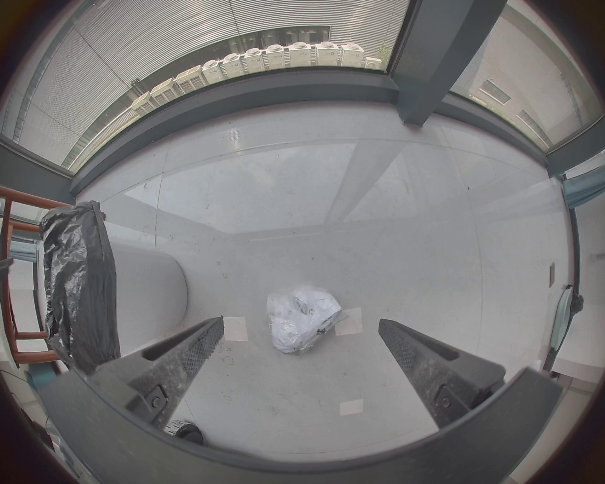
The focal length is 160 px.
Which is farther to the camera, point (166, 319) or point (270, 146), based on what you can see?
point (270, 146)

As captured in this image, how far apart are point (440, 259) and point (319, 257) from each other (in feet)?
0.864

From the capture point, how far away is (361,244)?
11.66 inches

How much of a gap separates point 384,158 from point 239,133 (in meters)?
0.343

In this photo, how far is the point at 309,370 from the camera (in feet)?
0.890

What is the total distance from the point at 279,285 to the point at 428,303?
30.7 cm

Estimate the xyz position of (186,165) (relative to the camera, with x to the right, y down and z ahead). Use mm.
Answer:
(-285, -190, 333)

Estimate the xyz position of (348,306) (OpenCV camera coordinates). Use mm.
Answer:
(85, 117, 284)

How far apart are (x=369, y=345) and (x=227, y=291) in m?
0.296

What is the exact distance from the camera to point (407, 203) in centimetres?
30.2

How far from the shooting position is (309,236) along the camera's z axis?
0.302 m

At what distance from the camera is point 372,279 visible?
288 millimetres

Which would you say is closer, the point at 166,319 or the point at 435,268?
the point at 166,319

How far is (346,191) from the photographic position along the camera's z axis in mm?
309

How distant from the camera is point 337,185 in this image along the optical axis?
1.020 ft

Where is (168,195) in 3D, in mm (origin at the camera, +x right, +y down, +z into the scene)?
(-328, -116, 326)

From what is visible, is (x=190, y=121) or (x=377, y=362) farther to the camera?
(x=190, y=121)

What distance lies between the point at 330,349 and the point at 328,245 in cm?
19.8

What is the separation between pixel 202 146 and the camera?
0.337 m

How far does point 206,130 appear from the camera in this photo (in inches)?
13.48

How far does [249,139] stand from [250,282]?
314 millimetres
